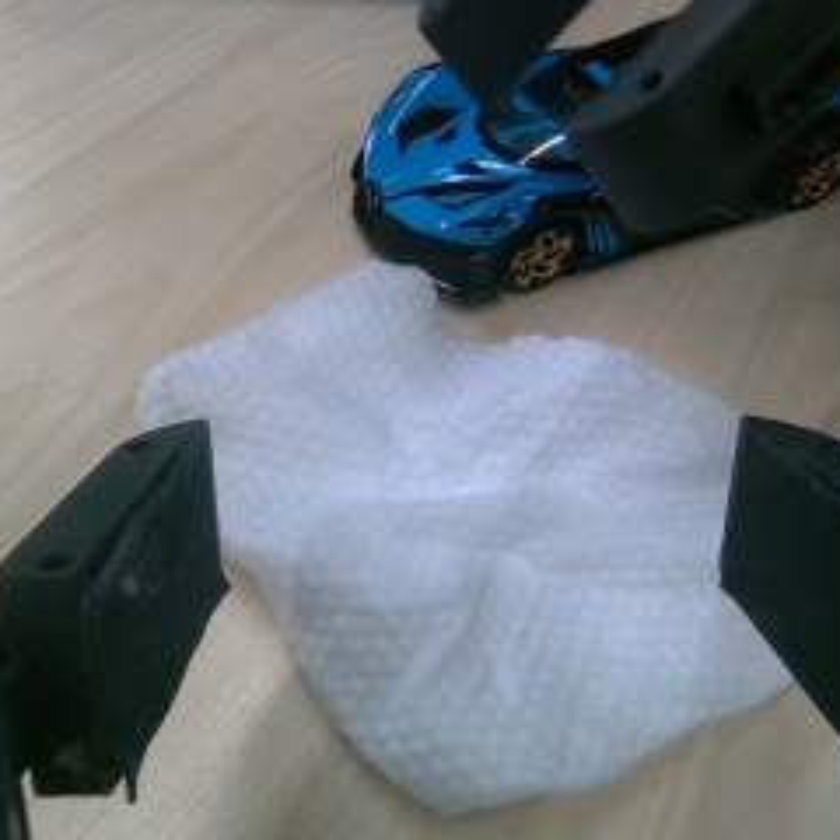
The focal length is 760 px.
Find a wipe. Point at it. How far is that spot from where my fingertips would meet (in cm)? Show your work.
Where the fingertips would meet: pixel (464, 470), depth ≈ 11.4 cm
Wipe: pixel (474, 484), depth ≈ 14.3 cm
Forward = object depth − fingertip depth = 14.3 − 11.4 = 2.9 cm
Right of the fingertips ≈ 0.4 cm
Down from the fingertips ≈ 0.5 cm
Distance = √(forward² + right² + down²) = √(2.9² + 0.4² + 0.5²) = 3.0 cm
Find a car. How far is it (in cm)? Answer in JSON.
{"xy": [477, 201], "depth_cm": 18.0}
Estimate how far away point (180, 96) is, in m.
0.23
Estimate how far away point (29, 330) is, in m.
0.18
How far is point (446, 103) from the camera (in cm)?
19.6
